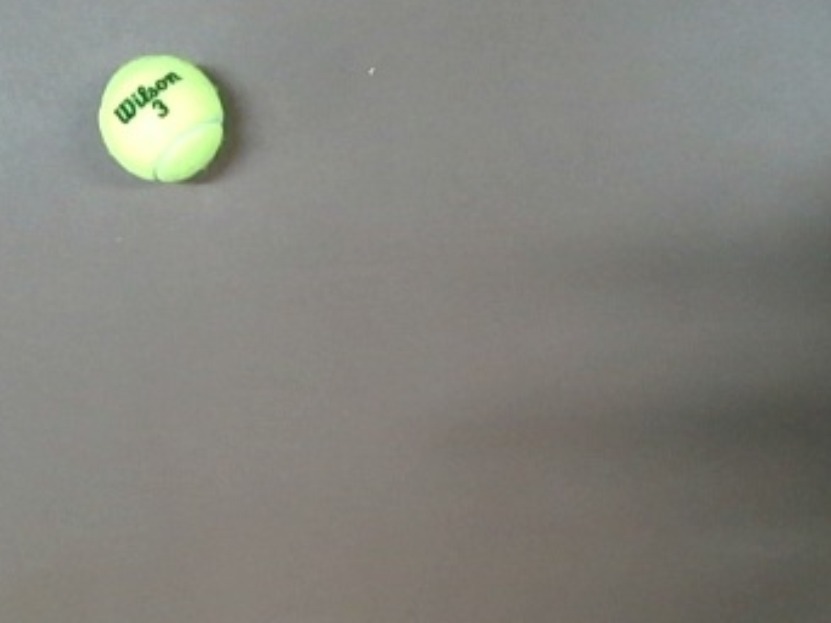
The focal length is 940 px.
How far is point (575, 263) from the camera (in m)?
0.578
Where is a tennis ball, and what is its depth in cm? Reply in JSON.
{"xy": [163, 112], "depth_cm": 50.2}
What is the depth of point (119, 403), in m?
0.607
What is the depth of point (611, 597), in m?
0.636
